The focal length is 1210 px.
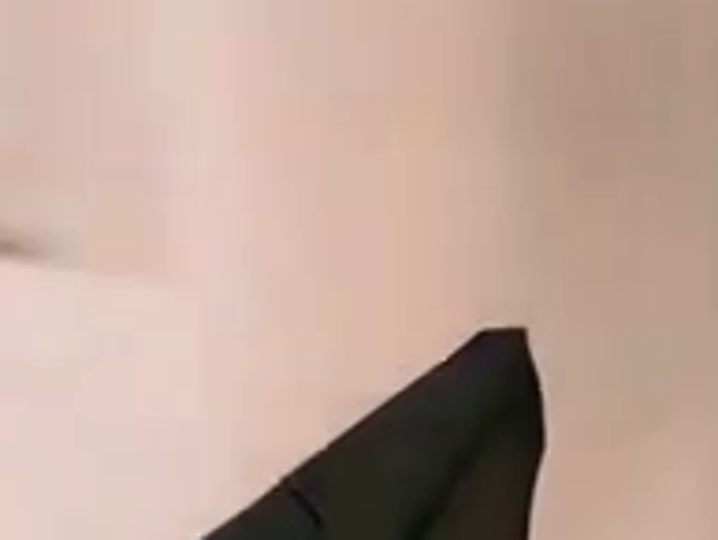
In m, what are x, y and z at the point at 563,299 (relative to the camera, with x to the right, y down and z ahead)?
(0.034, 0.005, 0.199)

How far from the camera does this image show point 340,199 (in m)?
0.205

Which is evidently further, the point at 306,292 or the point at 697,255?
the point at 306,292

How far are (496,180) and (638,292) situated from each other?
0.097 feet

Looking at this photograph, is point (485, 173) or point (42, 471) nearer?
point (485, 173)

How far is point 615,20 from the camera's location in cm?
18.2

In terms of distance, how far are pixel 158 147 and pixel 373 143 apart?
0.121ft

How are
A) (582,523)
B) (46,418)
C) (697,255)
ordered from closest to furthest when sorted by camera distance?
(697,255) < (582,523) < (46,418)

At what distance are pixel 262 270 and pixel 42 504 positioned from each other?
0.212ft

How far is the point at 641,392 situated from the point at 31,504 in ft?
0.376

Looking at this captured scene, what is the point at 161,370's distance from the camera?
225 millimetres

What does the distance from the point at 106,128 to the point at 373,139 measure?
0.150 feet

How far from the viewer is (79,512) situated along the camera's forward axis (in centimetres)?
23.9

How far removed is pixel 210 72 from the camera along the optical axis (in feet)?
0.673

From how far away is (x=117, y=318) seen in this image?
0.224 meters

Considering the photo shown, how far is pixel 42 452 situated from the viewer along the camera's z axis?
0.237m

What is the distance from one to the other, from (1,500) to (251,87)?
0.094 meters

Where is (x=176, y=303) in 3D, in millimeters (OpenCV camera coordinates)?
(-30, 5, 220)

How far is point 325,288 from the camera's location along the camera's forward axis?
211mm

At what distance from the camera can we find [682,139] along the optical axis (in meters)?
0.185

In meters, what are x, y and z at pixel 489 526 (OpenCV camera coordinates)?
(0.009, 0.018, 0.086)

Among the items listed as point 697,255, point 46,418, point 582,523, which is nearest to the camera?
point 697,255
